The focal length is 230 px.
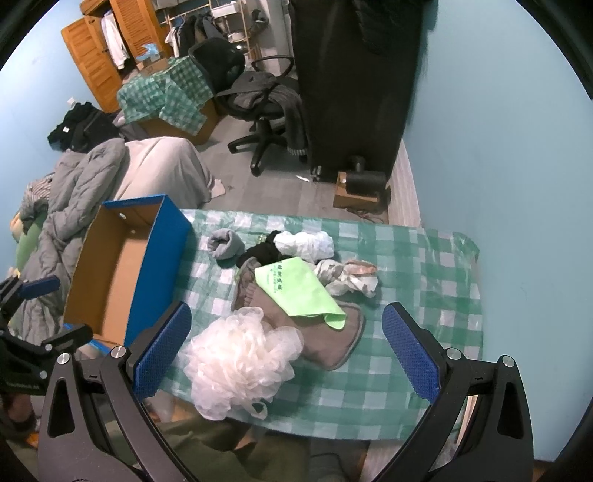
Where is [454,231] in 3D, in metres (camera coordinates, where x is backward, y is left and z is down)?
(-0.439, -0.401, -0.023)

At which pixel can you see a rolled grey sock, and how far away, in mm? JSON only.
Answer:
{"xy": [224, 243], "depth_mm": 387}

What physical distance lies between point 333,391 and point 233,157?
5.085 ft

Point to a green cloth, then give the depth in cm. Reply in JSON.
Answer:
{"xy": [297, 293], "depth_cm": 30.9}

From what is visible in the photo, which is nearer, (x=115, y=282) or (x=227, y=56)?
(x=115, y=282)

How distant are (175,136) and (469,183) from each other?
1861mm

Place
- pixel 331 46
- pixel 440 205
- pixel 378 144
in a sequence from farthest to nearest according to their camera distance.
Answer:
pixel 378 144, pixel 331 46, pixel 440 205

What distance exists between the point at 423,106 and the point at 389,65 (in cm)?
20.3

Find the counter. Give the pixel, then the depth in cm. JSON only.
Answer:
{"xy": [426, 260], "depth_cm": 35.1}

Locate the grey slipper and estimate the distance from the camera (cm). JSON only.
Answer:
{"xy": [326, 334], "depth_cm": 30.2}

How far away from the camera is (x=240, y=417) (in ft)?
0.90

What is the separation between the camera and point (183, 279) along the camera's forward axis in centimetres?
39.8

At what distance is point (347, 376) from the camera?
0.29 metres

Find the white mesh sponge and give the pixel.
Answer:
(237, 367)

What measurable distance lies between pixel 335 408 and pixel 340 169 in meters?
1.14

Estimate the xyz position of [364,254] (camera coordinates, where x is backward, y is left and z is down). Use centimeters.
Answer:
(-37.5, -13.4, 2.3)

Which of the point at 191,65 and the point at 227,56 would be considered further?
the point at 191,65

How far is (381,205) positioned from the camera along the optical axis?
114.3 cm

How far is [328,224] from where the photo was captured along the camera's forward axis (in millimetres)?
411

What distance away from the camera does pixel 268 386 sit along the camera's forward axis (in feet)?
0.77

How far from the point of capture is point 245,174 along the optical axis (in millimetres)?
1420

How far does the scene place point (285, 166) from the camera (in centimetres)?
140.3
